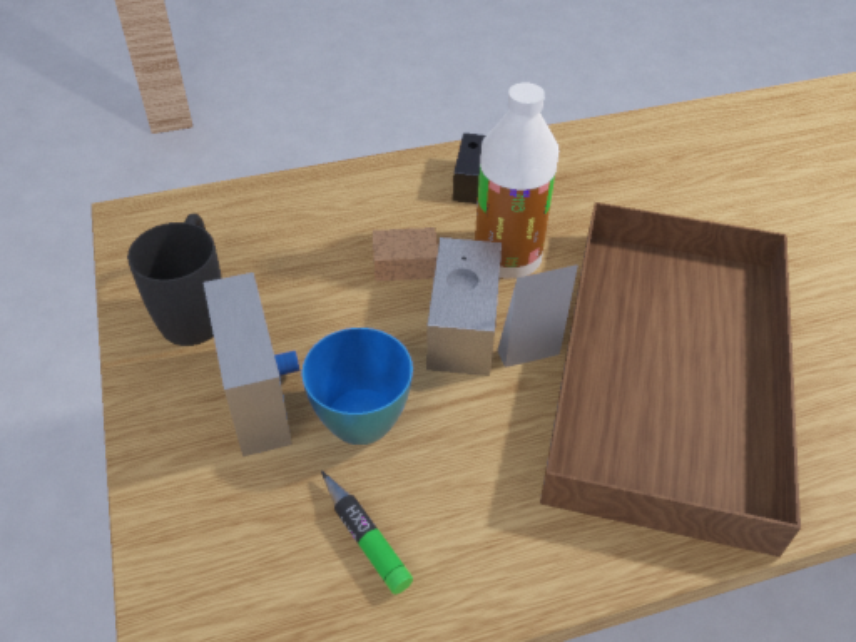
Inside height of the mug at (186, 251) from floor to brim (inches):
3.3 inches
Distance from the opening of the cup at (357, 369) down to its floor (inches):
2.5 inches
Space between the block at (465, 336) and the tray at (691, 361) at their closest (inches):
2.5 inches
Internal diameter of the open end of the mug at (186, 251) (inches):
2.7 inches
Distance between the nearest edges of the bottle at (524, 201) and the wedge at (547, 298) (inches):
3.2 inches
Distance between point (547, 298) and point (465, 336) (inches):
3.0 inches
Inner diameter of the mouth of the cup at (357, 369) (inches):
3.3 inches
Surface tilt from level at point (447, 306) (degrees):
0°
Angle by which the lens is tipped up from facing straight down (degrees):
41°
